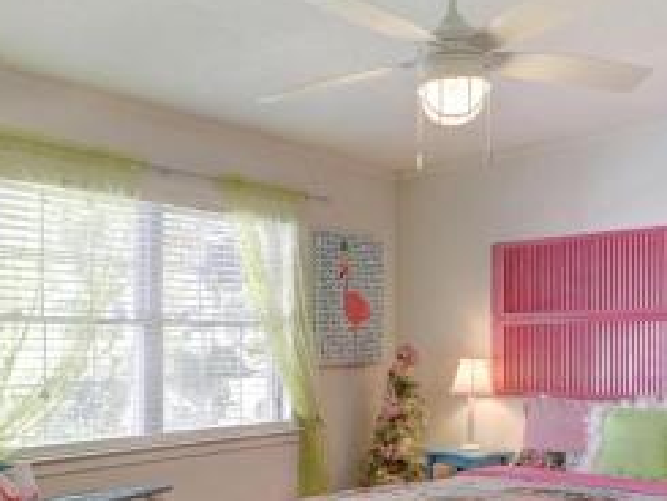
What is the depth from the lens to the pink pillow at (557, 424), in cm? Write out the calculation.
Edges: (523, 424), (588, 424)
Actual size across the line of sight ≈ 33.5 cm
Size in the image = 588 - 523 = 65 px
Focal length ≈ 780 px
Distance from the camera = focal length · actual size / size in the image = 780 · 33.5 / 65 = 402.0 cm
